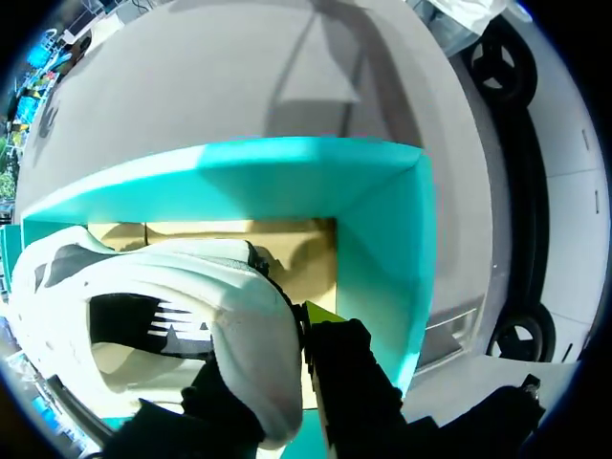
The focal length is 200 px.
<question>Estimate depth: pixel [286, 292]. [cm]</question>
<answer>Somewhere near 19.7 centimeters.</answer>
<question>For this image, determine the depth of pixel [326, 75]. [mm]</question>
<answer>200 millimeters.</answer>
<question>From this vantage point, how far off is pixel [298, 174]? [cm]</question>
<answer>Close to 7.3 centimeters.</answer>
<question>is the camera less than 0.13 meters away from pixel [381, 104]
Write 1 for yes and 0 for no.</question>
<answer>0</answer>
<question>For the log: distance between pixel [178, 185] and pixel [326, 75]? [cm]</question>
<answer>They're about 23.3 centimeters apart.</answer>
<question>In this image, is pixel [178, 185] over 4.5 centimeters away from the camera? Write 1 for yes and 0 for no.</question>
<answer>1</answer>
